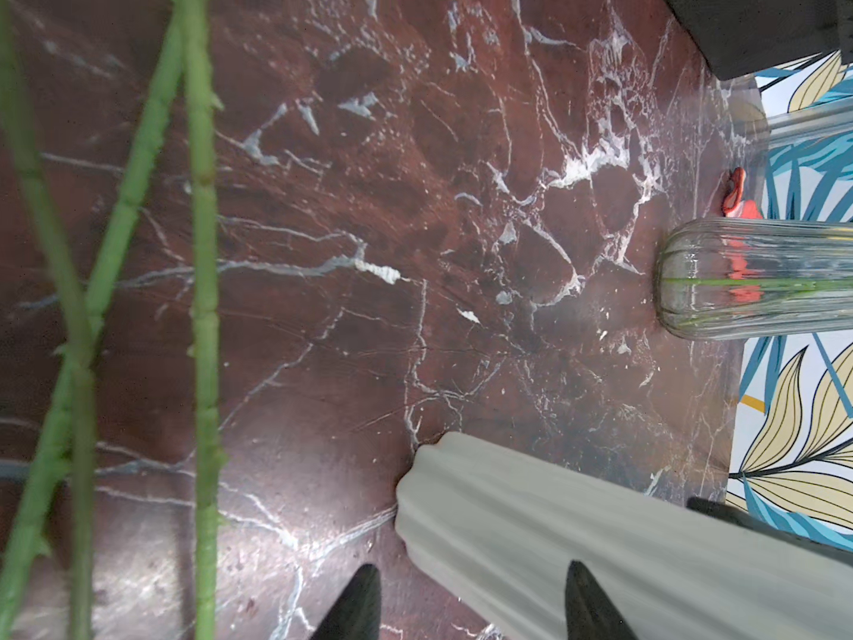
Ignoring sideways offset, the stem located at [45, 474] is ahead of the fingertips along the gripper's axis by 1.1 centimeters.
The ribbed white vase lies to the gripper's right.
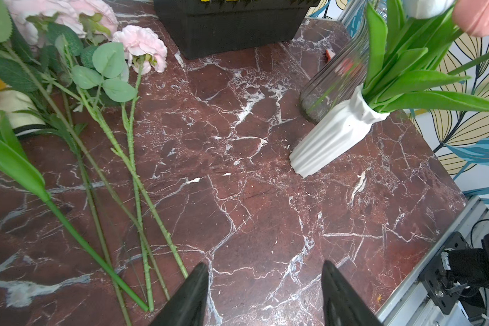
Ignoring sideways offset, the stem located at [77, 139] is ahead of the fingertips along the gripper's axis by 15.8 centimeters.
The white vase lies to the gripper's right.
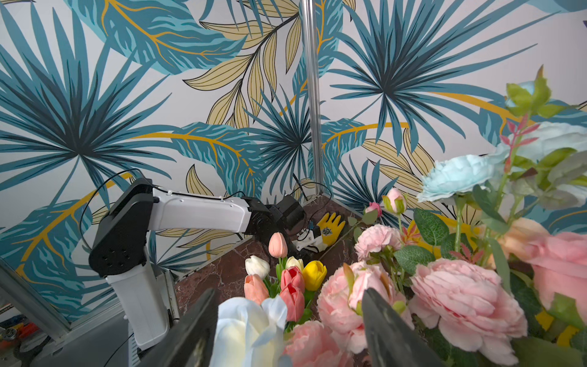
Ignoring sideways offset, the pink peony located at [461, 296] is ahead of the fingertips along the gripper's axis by 4.7 centimeters.
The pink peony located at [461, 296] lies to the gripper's right.
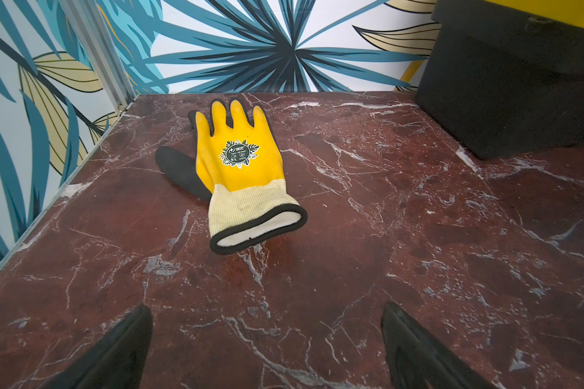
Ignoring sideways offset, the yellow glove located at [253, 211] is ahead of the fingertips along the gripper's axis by 10.2 centimeters.
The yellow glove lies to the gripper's left.
